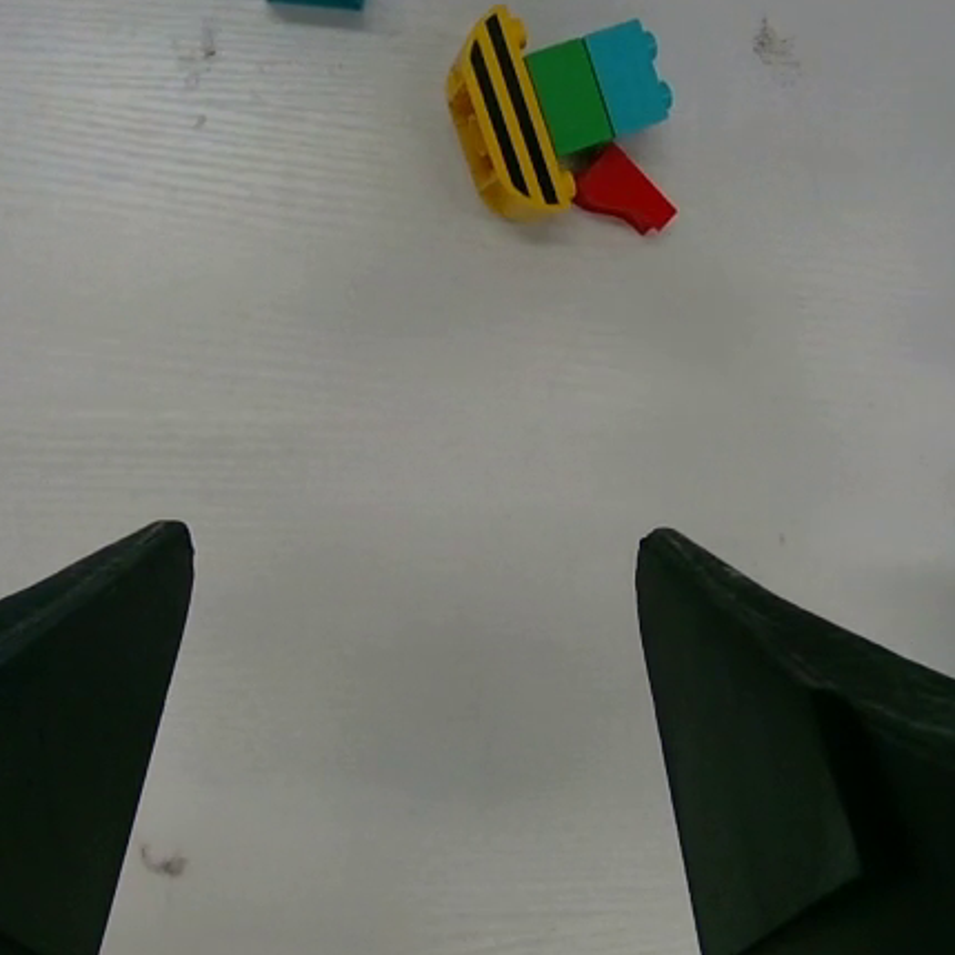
Is my end effector aligned on the yellow lego inside 0.64 inches? (yes/no) Answer: no
Is the yellow lego beyond where the jaws end up after a 3.6 inches advance along their pointing direction? (yes/no) Answer: yes
